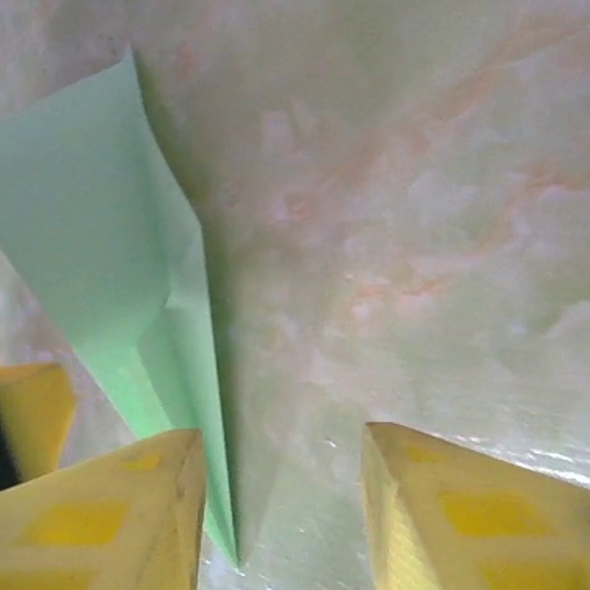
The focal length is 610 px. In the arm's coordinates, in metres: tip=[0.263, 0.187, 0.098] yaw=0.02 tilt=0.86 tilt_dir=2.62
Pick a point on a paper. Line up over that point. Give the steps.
Paper: pixel (69, 182)
Where the gripper would land: (523, 346)
Offset right in the picture ≈ -0.166 m
Offset up in the picture ≈ 0.046 m
Picture right, in the arm's axes = (cos(yaw), sin(yaw)) = (cos(0.02), sin(0.02)) = (1.000, 0.020)
Picture up, in the arm's axes = (-sin(yaw), cos(yaw)) = (-0.020, 1.000)
Move = offset right · picture right + offset up · picture up = -0.166 · (1.000, 0.020) + 0.046 · (-0.020, 1.000) = (-0.167, 0.043) m
Goal = tip + move = (0.263, 0.187) + (-0.167, 0.043) = (0.096, 0.230) m
Length of the move = √((-0.167)² + 0.043²) = 0.172 m
Lined up to begin with (within 0.02 m)? 0.172 ≥ 0.02, so no
